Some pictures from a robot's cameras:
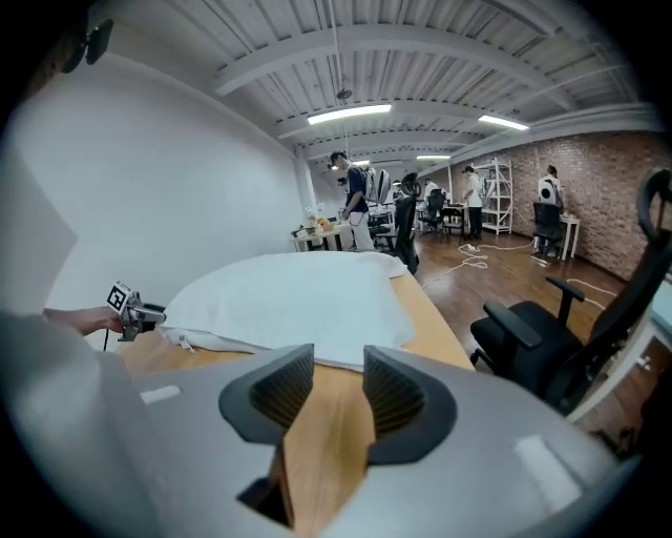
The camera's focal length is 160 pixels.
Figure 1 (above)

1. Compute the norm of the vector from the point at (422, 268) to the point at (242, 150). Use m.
3.18 m.
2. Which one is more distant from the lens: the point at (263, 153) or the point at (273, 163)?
The point at (273, 163).
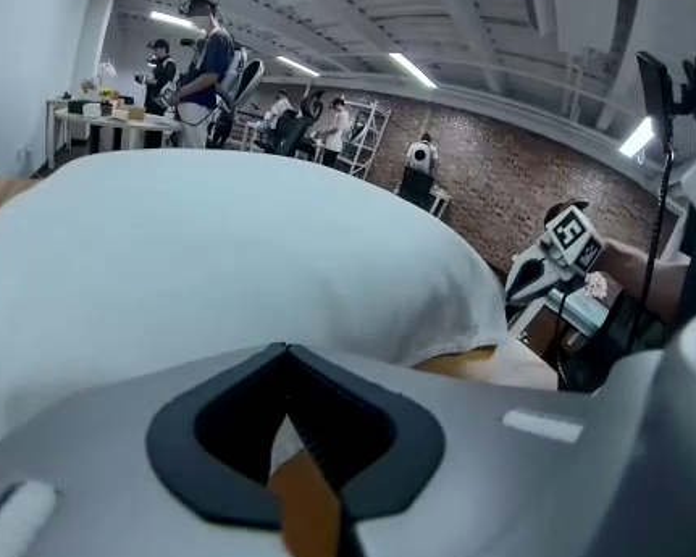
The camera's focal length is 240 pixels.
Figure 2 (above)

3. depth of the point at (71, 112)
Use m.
0.64 m.
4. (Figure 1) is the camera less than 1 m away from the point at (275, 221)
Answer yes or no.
No.
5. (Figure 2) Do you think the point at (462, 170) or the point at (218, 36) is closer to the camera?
The point at (218, 36).
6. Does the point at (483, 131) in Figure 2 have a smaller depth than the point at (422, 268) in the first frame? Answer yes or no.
No.
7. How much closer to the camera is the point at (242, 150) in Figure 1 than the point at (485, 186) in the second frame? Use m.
2.34 m.
